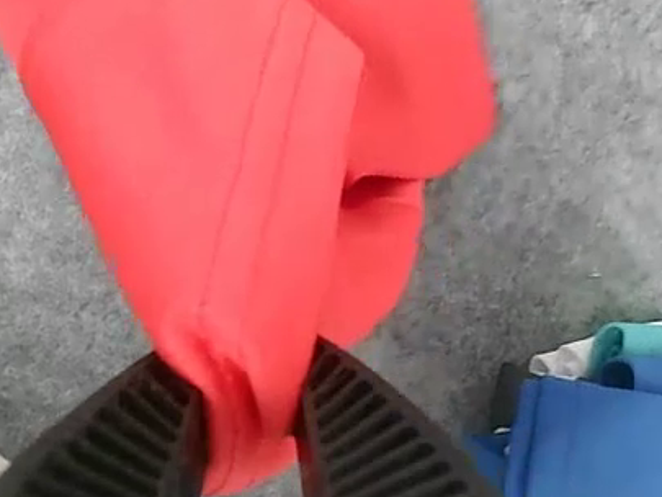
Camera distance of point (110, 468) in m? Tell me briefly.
Close to 0.093 m.
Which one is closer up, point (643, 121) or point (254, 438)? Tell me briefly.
Point (254, 438).
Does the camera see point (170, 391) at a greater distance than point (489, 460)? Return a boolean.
False
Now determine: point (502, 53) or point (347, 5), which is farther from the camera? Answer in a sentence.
I'd go with point (502, 53).
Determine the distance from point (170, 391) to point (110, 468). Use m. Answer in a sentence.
I get 0.022 m.
